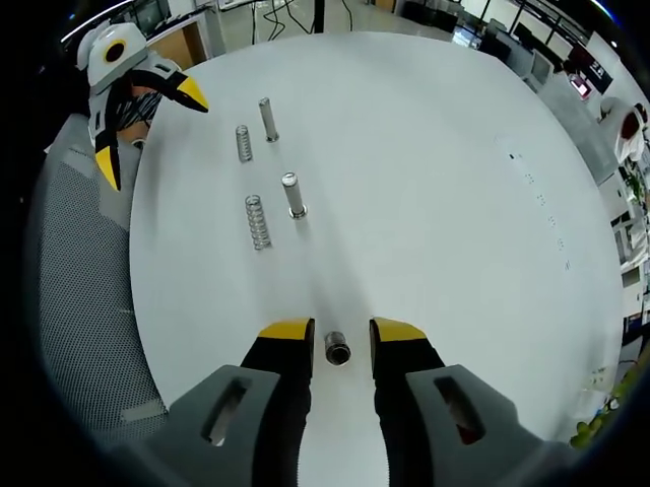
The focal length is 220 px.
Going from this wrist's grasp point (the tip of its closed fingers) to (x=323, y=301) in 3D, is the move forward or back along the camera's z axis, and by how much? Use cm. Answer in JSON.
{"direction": "forward", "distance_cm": 5.3}

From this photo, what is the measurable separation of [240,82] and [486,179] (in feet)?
1.48

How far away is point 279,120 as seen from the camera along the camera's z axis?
26.0cm

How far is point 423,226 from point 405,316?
0.09 metres

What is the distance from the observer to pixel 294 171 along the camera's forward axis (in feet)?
0.74

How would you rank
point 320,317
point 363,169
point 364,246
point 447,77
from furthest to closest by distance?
point 447,77, point 363,169, point 364,246, point 320,317

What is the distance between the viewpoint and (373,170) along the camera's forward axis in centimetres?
23.4

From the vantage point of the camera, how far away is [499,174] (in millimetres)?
257

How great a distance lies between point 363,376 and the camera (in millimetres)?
154

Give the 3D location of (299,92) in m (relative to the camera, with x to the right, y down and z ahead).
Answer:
(-0.053, -0.223, 0.287)

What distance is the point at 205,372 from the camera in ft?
0.47

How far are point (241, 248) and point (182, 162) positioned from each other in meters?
0.17

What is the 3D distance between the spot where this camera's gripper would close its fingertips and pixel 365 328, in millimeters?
56

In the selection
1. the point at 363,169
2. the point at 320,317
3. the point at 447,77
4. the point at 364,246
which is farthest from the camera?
the point at 447,77

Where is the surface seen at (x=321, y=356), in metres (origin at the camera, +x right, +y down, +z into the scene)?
(-0.009, 0.105, 0.159)

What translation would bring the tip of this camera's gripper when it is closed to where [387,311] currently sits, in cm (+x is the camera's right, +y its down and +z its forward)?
(4.5, 0.9, 5.2)

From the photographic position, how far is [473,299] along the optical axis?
0.601 ft

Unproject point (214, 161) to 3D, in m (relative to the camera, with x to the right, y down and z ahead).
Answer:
(-0.147, -0.089, 0.230)

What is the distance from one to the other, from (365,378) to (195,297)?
174 millimetres

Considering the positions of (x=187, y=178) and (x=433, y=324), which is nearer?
(x=433, y=324)

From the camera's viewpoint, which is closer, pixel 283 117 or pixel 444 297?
pixel 444 297

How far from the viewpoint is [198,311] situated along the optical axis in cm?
16.6

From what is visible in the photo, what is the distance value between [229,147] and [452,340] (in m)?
0.34

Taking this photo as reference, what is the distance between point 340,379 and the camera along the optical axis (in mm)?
152

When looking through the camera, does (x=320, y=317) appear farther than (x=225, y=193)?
No

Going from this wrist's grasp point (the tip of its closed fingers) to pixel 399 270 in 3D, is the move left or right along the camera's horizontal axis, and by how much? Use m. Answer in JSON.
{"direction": "right", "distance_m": 0.059}

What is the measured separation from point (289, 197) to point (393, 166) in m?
0.14
